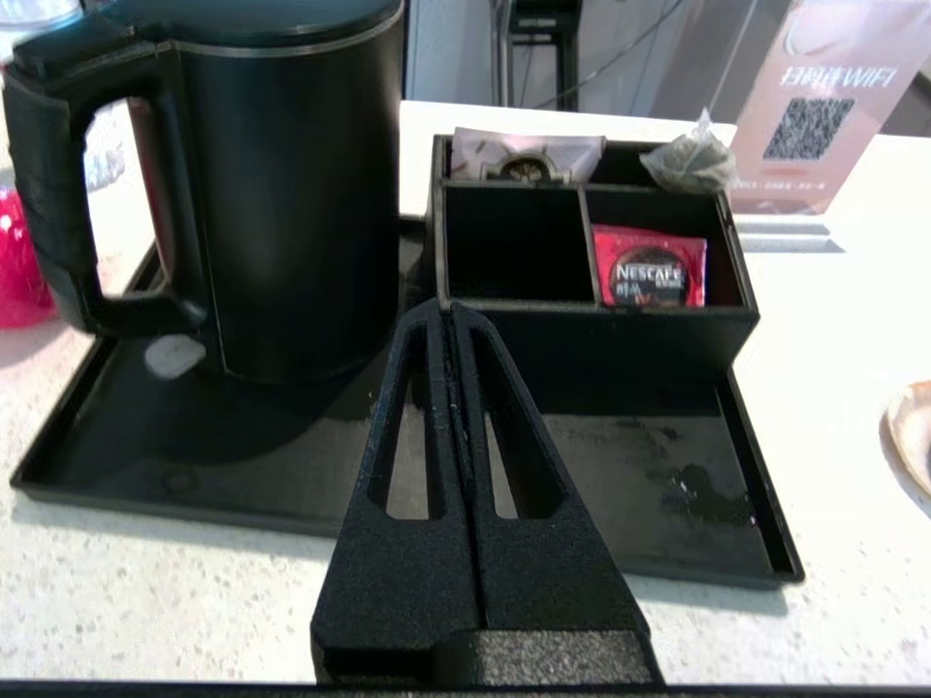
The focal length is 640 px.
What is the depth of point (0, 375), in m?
0.35
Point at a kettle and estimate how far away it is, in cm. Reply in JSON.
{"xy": [258, 80], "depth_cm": 23.2}
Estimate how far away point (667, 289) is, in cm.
35.7
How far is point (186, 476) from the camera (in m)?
0.31
